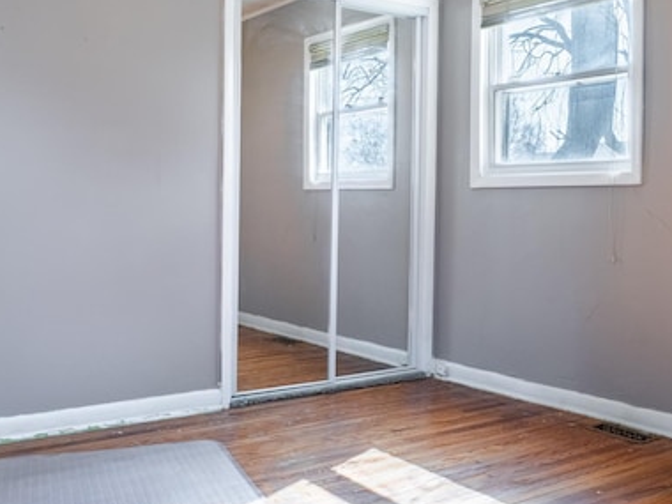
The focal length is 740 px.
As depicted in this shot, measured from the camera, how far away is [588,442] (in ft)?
10.4

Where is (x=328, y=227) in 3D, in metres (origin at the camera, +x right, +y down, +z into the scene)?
(-0.04, -0.14, 4.04)

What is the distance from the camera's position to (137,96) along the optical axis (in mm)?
3317

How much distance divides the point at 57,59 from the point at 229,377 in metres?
1.66

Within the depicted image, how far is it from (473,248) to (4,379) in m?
2.44

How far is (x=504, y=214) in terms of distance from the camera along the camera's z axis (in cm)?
393

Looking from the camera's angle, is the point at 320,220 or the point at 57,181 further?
the point at 320,220

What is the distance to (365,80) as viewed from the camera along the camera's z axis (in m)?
4.10

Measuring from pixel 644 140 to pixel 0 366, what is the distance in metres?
2.92

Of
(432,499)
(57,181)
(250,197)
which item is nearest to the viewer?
(432,499)

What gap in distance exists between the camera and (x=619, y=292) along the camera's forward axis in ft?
11.2

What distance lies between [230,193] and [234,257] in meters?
0.31

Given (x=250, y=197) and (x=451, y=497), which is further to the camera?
(x=250, y=197)

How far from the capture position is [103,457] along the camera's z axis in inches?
114

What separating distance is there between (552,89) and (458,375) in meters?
1.67

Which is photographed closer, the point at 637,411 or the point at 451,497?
the point at 451,497

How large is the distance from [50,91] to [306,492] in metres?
1.95

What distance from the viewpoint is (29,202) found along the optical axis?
3.09m

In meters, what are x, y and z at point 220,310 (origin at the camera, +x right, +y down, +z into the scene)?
(-0.56, 0.28, 3.60)

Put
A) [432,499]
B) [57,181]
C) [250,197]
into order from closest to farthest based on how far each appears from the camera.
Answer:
1. [432,499]
2. [57,181]
3. [250,197]

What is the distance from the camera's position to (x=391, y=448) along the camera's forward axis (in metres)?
3.07

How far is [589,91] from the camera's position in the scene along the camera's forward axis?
3.53 metres

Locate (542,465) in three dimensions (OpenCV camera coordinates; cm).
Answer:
(79, 82, 288)
